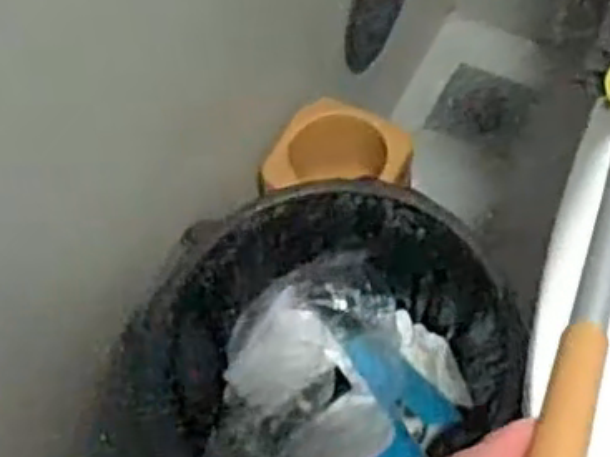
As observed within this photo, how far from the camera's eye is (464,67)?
3.712ft

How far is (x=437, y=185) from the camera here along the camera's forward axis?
1.128m

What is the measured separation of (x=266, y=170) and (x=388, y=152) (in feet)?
0.323

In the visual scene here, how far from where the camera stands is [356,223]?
796 mm

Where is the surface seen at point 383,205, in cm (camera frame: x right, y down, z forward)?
(5.9, -1.7, 78.9)

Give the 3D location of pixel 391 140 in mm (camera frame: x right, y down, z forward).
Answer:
(70, -71, 854)

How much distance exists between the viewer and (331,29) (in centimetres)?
91.1

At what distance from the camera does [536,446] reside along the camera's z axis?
421 mm

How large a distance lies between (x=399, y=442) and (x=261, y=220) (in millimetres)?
200

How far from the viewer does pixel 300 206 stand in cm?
79.4

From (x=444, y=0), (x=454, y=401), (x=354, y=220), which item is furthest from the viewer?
(x=444, y=0)

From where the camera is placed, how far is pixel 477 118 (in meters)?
1.141

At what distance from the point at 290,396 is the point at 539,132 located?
19.62 inches

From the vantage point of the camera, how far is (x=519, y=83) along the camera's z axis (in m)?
1.152

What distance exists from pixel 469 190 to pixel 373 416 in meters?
0.398

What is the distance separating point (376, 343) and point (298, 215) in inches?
5.00

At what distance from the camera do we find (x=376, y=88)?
105.9cm

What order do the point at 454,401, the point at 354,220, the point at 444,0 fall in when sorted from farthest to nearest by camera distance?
1. the point at 444,0
2. the point at 454,401
3. the point at 354,220

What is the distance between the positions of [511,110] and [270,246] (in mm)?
456

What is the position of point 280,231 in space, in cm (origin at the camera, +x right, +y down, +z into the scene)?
(-1.8, 0.2, 79.9)

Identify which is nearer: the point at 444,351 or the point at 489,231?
the point at 444,351

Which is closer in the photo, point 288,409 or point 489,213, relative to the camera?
point 288,409
